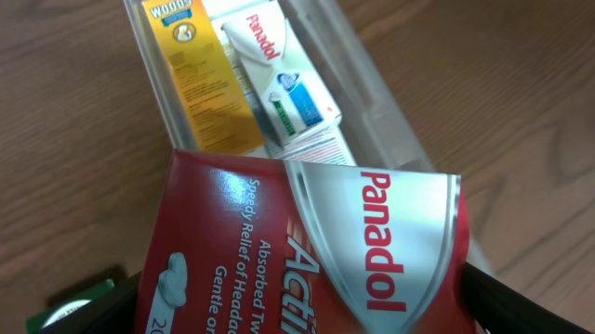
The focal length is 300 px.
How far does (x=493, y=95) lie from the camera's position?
0.981ft

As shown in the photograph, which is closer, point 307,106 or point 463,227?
point 463,227

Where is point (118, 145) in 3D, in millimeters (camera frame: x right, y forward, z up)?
(-168, 277, 21)

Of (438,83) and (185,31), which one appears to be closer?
(185,31)

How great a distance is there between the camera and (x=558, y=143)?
28.7 centimetres

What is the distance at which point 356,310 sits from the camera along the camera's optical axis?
76 millimetres

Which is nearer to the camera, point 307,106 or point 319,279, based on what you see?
point 319,279

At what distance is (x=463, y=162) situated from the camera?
0.28 meters

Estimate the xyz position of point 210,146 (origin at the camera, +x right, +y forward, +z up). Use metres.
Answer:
(-0.056, 0.189, 0.014)

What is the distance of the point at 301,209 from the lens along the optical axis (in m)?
0.08

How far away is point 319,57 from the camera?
0.31 metres

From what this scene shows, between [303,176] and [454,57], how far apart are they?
300 millimetres

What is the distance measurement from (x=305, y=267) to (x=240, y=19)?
23.0 centimetres

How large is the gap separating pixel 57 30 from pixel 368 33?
0.32 meters

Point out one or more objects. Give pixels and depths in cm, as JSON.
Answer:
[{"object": "yellow box", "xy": [200, 78], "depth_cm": 19.9}, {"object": "red Panadol box", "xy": [307, 250], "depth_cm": 7.9}, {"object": "white Panadol box", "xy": [280, 74], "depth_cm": 23.4}]

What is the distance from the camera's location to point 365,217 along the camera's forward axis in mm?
81

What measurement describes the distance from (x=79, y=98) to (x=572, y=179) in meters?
0.47

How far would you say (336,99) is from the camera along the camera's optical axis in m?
0.29
